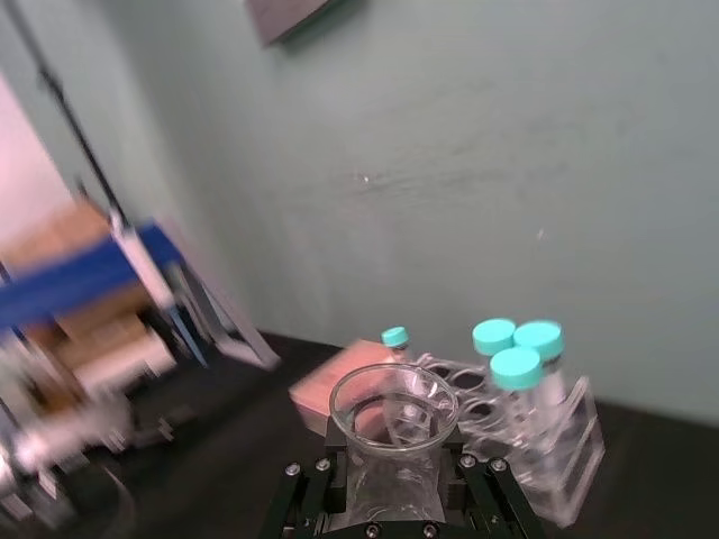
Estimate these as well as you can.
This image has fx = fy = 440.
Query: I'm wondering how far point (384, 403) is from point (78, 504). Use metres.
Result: 0.557 m
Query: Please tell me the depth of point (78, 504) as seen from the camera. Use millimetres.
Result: 526 mm
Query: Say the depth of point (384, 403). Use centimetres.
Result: 15.7 cm
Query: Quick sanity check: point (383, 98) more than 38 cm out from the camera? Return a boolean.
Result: True
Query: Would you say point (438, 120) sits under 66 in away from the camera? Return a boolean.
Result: True
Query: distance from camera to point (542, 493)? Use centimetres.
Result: 33.0 cm
